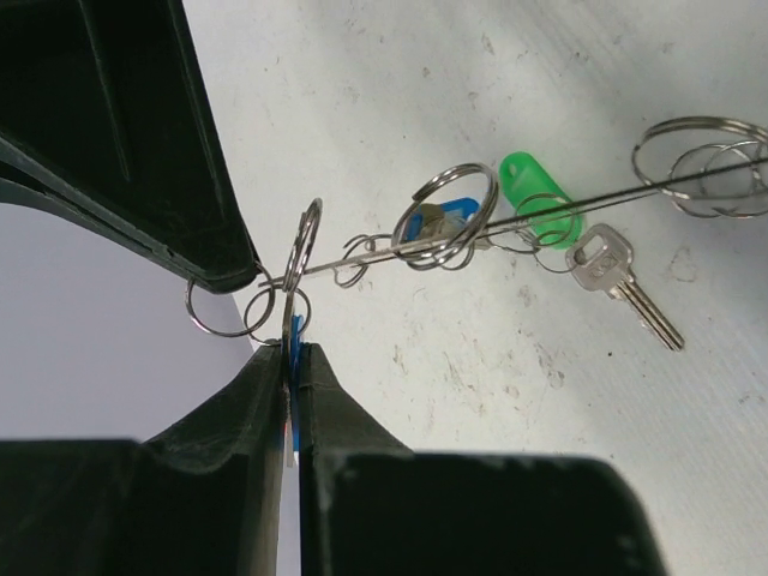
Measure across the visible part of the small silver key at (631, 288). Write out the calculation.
Physical size ≈ 4.6 cm
Endpoints: (578, 240), (673, 326)
Size in the image = √((673 − 578)² + (326 − 240)²) = 128 px
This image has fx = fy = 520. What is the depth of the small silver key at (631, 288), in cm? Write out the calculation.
Depth = focal length × physical size / size in the image = 520 × 4.6 / 128 = 18.7 cm
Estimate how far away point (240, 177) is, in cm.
57.9
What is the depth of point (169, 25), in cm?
13.4
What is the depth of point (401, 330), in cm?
35.2
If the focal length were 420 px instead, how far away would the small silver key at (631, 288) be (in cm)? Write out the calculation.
Depth = focal length × physical size / size in the image = 420 × 4.6 / 128 = 15.1 cm
